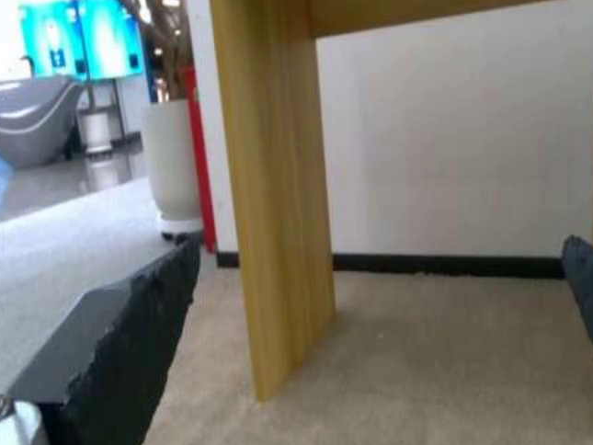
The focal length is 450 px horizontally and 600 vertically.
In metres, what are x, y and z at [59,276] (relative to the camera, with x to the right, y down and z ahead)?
(-1.034, 0.181, 2.075)

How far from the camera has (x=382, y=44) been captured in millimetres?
1413

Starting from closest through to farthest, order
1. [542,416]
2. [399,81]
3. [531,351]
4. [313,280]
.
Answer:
[542,416] → [531,351] → [313,280] → [399,81]

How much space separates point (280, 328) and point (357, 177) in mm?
640

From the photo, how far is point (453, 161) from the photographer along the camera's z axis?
137.2 centimetres

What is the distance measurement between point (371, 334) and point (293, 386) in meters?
0.257

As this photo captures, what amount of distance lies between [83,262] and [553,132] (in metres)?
2.047

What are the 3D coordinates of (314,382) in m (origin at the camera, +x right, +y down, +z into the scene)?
(0.042, 0.270, 0.988)

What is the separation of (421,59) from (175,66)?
1.265 meters

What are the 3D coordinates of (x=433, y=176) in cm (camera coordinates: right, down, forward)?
(44.2, -11.1, 140.9)

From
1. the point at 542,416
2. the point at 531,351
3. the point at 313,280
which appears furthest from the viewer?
the point at 313,280

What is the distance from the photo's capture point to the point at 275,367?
98.9 cm

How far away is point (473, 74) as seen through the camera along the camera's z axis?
1310 mm

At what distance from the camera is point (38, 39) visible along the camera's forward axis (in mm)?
5877

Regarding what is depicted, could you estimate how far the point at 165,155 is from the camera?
7.176 ft

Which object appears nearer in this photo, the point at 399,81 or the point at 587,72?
the point at 587,72

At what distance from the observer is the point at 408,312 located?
1.227 m

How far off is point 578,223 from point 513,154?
0.793 feet

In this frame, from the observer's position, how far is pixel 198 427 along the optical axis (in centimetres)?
92.0

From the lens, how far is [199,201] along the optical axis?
2.053m

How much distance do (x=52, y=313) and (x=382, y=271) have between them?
117.5cm

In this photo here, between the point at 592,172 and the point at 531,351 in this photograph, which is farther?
the point at 592,172

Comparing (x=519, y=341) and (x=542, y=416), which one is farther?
(x=519, y=341)
